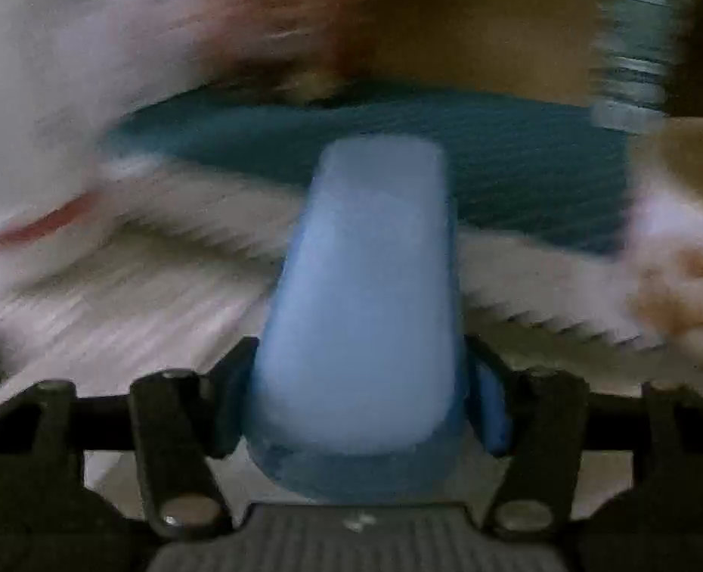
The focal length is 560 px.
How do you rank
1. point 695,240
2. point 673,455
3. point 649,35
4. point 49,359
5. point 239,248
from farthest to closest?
point 649,35 > point 239,248 > point 49,359 > point 695,240 > point 673,455

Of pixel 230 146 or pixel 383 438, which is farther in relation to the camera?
pixel 230 146

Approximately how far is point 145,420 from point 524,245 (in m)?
0.163

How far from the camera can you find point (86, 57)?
0.567 ft

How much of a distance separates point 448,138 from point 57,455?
0.860ft

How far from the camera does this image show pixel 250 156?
0.905 feet

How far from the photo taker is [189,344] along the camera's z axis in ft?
0.576

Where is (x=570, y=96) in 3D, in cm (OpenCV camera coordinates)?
(15.2, -12.7, 34.6)

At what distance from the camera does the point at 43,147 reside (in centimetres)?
16.2

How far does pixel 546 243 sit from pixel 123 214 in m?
0.180

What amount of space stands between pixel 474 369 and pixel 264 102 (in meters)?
0.254

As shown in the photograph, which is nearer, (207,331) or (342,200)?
(342,200)

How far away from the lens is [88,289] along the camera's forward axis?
0.640 ft

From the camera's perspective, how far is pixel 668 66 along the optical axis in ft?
0.865

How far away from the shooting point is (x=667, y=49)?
0.845 ft

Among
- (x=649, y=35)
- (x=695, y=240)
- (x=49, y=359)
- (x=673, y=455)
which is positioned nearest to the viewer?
(x=673, y=455)

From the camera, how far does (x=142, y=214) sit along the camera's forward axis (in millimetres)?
232

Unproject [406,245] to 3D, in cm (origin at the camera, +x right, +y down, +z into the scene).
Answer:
(1.4, -1.0, 13.7)

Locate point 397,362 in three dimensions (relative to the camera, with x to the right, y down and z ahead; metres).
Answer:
(0.009, 0.016, 0.111)

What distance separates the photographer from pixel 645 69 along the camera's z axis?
0.881ft

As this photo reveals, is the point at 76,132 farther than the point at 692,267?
Yes

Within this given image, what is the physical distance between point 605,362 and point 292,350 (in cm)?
10.1

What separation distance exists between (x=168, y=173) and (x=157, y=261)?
74mm
